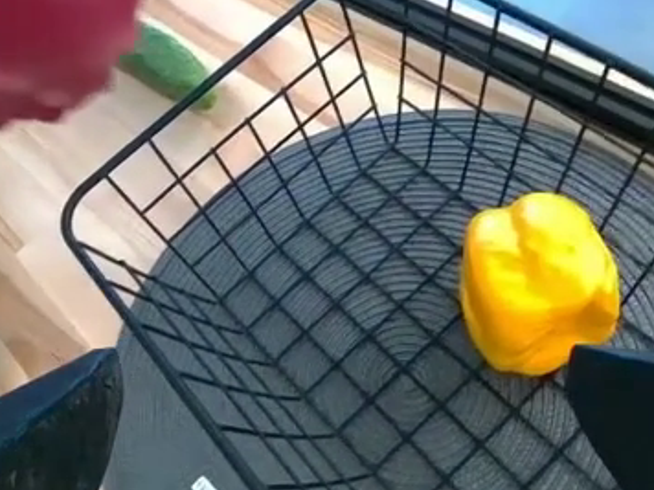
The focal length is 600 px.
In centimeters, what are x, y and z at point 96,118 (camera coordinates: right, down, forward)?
(-19.1, -10.5, 48.6)

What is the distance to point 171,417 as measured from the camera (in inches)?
13.87

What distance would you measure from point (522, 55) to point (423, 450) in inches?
10.40

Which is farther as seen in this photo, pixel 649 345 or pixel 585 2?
pixel 585 2

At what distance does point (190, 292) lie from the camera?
1.281 ft

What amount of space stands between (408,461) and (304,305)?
11.1cm

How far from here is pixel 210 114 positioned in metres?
0.46

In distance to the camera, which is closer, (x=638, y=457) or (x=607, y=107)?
(x=638, y=457)

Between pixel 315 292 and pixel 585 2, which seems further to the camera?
pixel 585 2

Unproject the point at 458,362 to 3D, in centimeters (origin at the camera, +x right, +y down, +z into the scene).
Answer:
(7.2, 6.6, 33.3)

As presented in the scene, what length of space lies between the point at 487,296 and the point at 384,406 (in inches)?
3.66

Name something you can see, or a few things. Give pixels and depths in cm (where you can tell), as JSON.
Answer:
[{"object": "yellow fruit", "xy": [539, 283], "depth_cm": 27.5}, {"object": "basket", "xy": [243, 177]}]

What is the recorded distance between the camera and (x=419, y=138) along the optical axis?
410mm

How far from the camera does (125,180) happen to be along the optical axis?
0.45 metres

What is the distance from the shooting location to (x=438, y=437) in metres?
0.32

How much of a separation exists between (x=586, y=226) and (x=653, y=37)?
1.35m

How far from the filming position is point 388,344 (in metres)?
0.35

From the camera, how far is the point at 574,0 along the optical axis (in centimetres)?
151.2
